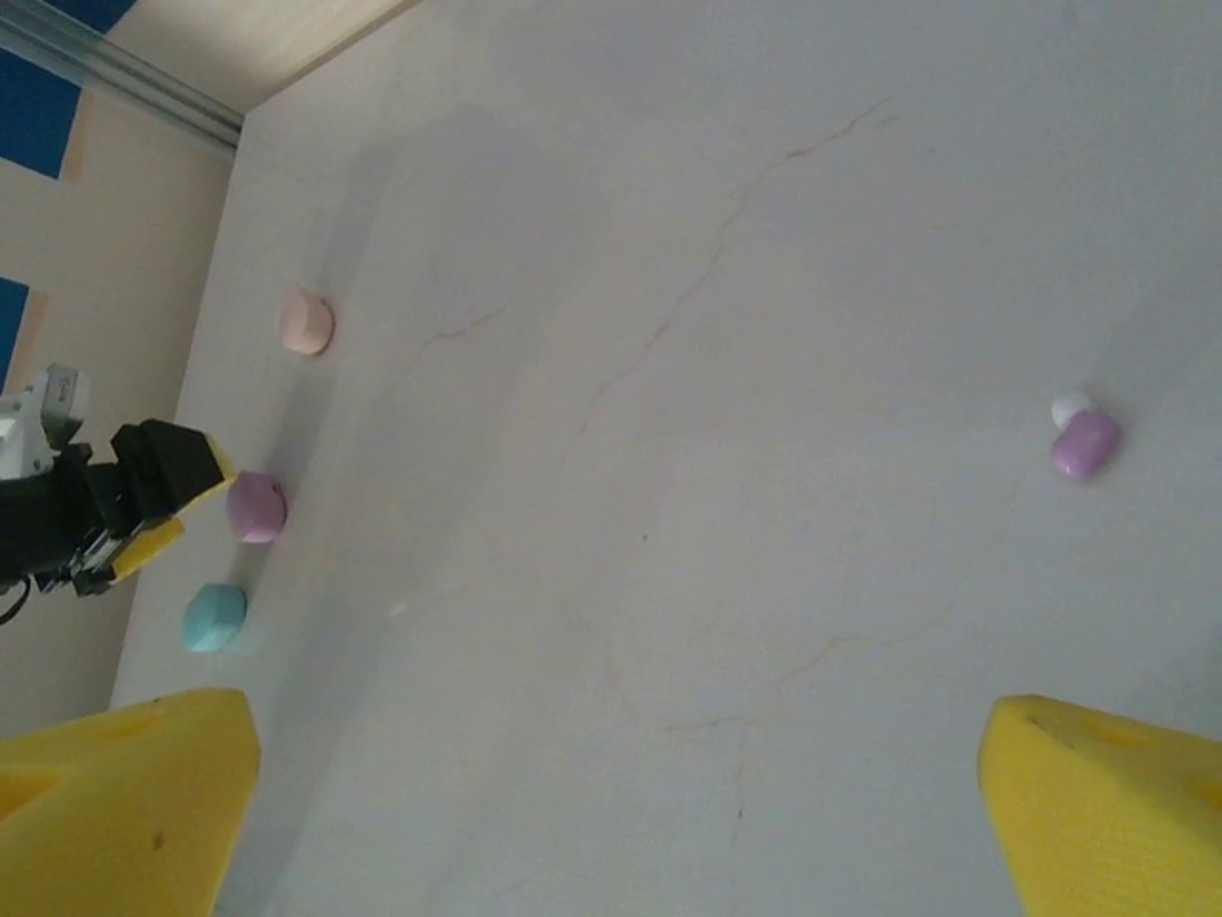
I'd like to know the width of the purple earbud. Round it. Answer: 2 cm.
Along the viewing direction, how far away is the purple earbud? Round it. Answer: 23 cm.
